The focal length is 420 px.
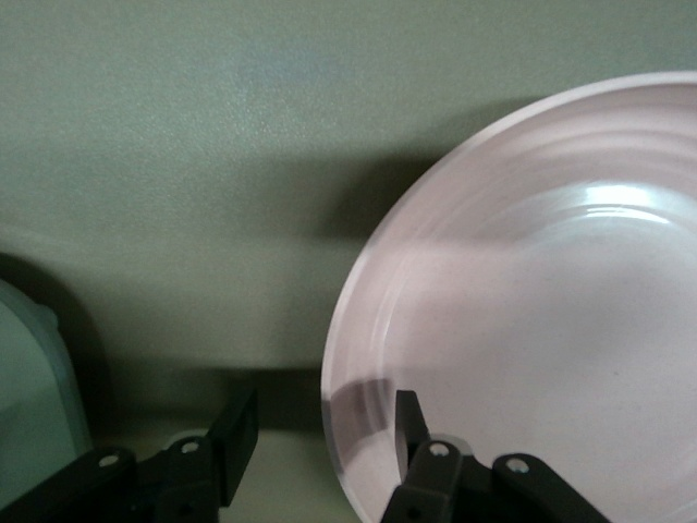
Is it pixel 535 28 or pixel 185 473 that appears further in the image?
pixel 535 28

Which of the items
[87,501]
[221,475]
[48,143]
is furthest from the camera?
[48,143]

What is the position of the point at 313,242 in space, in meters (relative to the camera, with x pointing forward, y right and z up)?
(0.150, -0.014, 0.008)

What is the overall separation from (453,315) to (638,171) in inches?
3.08

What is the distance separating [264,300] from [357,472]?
7.0 cm

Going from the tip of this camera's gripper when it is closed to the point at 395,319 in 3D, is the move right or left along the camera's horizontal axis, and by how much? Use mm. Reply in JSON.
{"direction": "right", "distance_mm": 26}

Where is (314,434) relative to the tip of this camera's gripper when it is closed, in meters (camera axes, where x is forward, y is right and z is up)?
(0.004, -0.005, -0.005)

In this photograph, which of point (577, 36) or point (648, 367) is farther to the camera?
point (648, 367)

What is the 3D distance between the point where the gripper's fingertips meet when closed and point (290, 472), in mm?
28

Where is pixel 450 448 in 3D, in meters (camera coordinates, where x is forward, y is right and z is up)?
(0.115, 0.027, -0.050)

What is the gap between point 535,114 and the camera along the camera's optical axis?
0.123 meters

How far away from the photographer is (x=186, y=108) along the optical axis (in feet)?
0.460

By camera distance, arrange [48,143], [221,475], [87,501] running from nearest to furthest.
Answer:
1. [87,501]
2. [221,475]
3. [48,143]

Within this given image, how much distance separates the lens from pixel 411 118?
0.140 m

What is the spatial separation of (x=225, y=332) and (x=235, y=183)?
0.055m

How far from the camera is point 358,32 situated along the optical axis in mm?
134

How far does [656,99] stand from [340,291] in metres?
0.116

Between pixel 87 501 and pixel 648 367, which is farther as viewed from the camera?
pixel 648 367

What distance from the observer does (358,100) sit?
0.139 metres

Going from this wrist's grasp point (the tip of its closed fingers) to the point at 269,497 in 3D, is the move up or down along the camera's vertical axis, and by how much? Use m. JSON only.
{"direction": "down", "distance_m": 0.034}

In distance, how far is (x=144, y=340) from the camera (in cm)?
15.9

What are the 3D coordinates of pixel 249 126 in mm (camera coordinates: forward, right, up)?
(141, -34, 47)

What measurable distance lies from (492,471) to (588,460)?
0.088m

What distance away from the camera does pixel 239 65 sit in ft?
0.450

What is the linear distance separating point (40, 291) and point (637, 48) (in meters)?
0.223

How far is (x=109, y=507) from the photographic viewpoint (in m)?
0.102

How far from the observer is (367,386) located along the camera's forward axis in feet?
0.507
